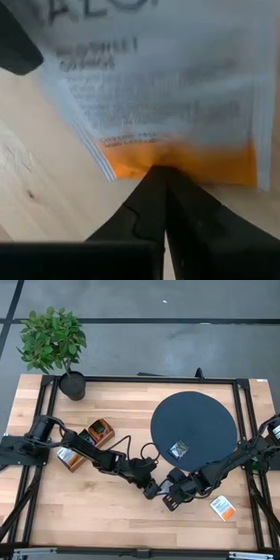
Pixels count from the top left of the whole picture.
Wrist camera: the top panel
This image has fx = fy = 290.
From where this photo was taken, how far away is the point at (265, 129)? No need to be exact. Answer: The point at (265, 129) sits about 9 centimeters away.
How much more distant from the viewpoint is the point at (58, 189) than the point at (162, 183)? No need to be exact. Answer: 5 centimeters more distance.
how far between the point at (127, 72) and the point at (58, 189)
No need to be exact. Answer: Approximately 6 centimeters.
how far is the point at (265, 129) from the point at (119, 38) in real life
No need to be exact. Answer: I'd say 6 centimeters.
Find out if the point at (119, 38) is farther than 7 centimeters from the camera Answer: yes
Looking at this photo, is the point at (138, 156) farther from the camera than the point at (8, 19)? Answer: yes
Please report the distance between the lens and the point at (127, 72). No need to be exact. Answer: The camera is 10 centimeters from the point at (127, 72).
